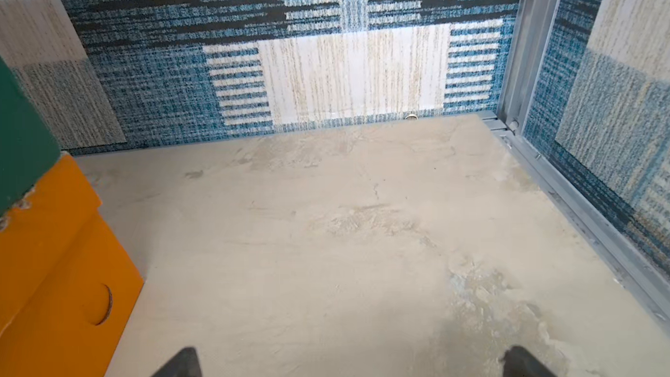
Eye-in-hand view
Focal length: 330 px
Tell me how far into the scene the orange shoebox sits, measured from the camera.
Looks like 15.7 centimetres.
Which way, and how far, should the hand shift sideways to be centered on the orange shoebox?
16.7 centimetres left, roughly.
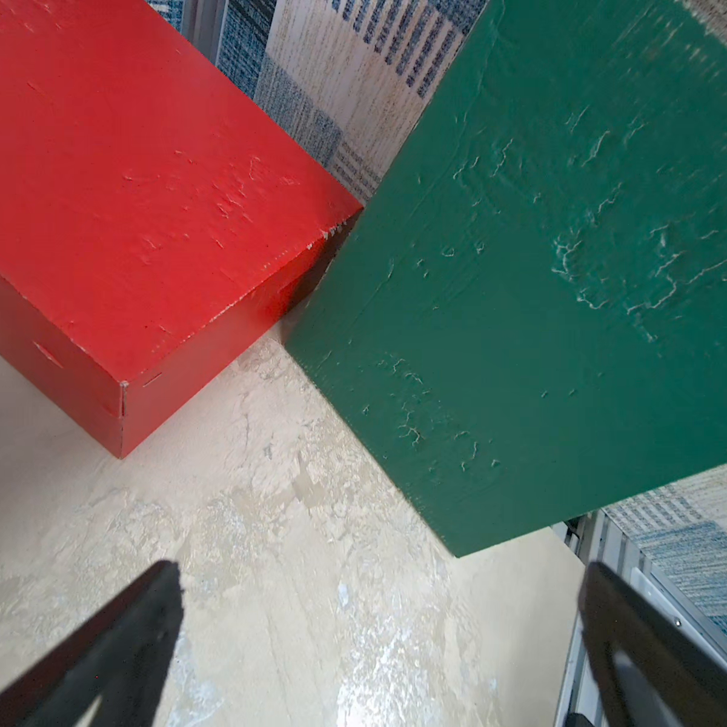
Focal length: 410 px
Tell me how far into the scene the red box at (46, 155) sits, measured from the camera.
Looks like 23.5 centimetres.
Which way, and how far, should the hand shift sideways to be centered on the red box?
19.5 centimetres left, roughly.
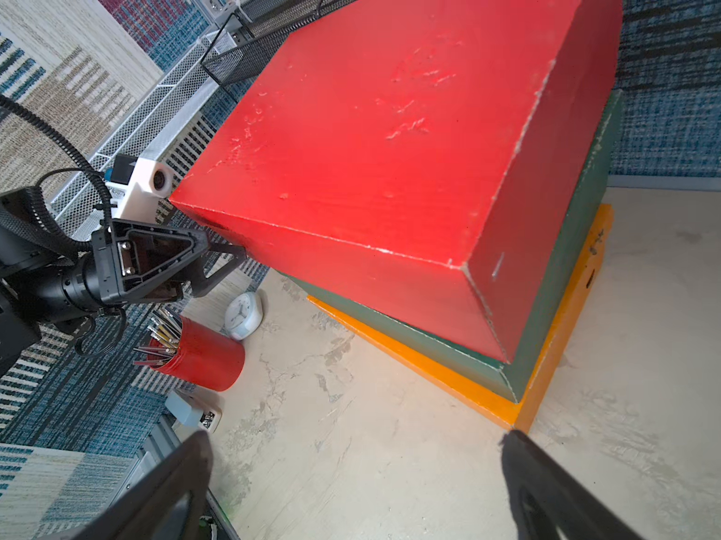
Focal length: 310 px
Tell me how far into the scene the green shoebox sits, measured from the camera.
Looks like 23.2 centimetres.
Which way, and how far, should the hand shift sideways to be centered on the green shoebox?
10.9 centimetres right, roughly.
